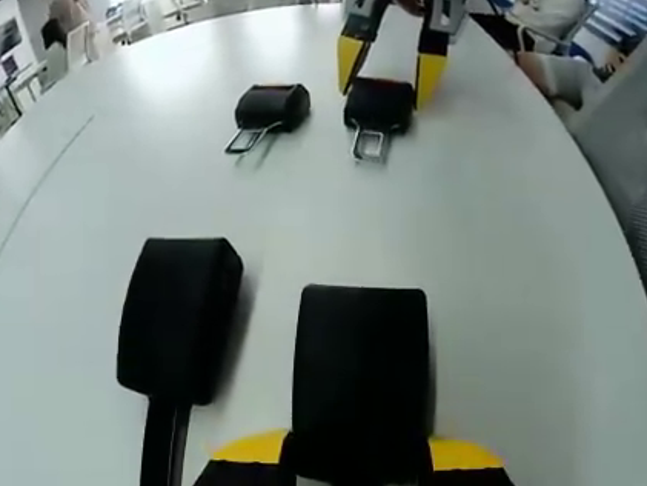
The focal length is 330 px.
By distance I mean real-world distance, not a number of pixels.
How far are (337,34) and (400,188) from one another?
0.336 metres

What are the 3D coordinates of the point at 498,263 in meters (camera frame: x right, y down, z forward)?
(0.097, 0.010, 0.162)

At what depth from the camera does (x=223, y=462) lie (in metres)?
0.075

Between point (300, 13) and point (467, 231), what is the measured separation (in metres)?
0.564

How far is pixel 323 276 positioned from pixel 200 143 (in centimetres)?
16.2

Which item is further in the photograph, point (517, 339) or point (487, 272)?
point (487, 272)

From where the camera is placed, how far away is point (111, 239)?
0.192 meters

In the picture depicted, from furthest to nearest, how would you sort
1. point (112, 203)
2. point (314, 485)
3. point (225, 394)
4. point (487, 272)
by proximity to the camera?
point (112, 203)
point (487, 272)
point (225, 394)
point (314, 485)

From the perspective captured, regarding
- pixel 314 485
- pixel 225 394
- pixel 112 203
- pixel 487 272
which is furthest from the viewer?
pixel 112 203

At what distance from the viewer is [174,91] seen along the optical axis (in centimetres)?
32.1

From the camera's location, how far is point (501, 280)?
0.511 feet

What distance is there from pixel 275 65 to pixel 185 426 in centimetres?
35.5

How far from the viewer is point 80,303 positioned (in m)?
0.163

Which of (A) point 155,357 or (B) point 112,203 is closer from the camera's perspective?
(A) point 155,357

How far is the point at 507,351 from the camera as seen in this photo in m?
0.133

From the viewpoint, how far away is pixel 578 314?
139 millimetres

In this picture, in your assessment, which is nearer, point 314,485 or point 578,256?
point 314,485

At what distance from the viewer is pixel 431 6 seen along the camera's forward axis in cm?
20.0

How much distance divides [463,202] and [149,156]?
0.247 metres

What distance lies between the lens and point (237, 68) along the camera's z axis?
33.8 centimetres

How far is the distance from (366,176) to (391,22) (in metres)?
0.418

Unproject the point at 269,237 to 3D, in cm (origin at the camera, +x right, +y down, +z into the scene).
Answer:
(-3.0, -0.3, 18.1)

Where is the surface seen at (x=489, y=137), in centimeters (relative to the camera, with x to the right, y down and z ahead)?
(13.3, -9.0, 23.2)
